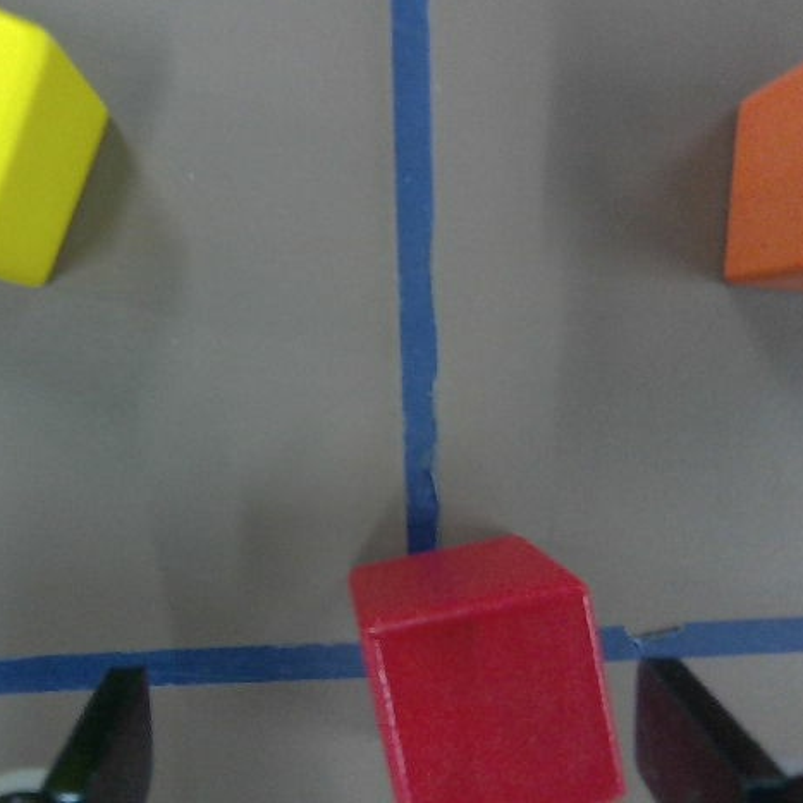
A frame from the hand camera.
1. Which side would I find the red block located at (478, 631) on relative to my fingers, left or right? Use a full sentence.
To grasp the red block located at (478, 631), the jaws have to slide right.
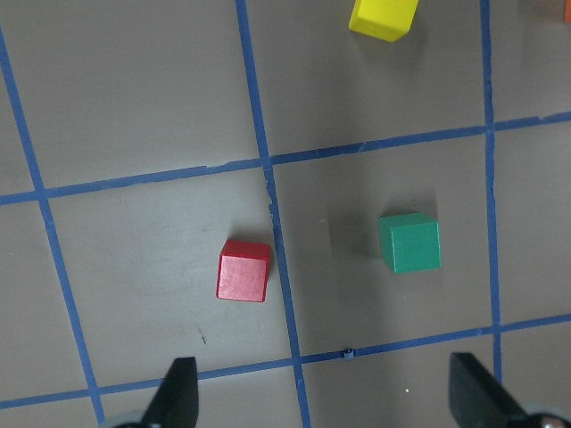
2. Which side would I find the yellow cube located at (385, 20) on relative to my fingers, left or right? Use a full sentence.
To grasp the yellow cube located at (385, 20), the jaws have to slide right.
